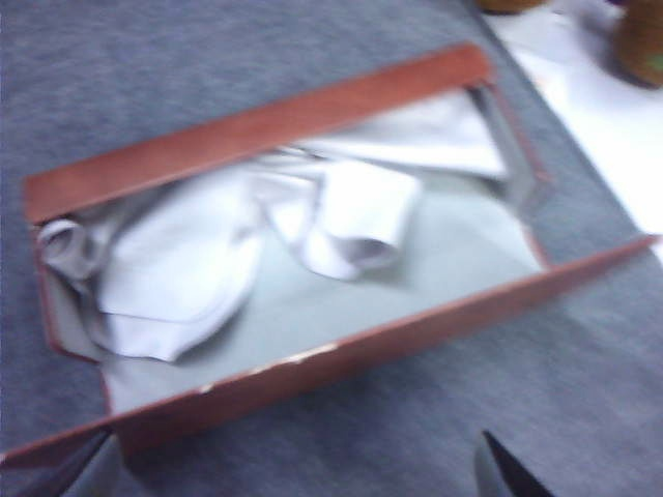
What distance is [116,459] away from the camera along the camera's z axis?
9.4 cm

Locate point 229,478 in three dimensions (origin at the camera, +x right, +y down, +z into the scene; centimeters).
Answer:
(-3.4, 7.1, 14.7)

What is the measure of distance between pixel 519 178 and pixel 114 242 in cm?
13.9

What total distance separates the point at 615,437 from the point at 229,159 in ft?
0.507

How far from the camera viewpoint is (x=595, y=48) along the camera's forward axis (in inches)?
10.32

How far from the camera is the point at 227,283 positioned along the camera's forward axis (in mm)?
161

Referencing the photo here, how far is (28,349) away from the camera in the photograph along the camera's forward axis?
0.513 ft

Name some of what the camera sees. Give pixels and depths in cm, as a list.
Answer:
- crumpled white cloth [215, 249]: 16.0 cm
- case [259, 118]: 15.4 cm

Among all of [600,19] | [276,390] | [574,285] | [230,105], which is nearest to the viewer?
[276,390]

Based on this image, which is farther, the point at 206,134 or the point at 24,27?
the point at 24,27

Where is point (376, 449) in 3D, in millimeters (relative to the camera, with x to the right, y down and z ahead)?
(12, 64, 152)

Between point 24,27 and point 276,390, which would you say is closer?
point 276,390

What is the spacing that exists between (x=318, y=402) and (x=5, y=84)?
0.583ft

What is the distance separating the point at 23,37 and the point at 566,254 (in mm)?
240

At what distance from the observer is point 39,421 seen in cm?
14.9

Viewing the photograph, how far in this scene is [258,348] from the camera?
15.8cm

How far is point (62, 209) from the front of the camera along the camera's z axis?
143mm

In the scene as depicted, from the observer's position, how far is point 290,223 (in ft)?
0.545
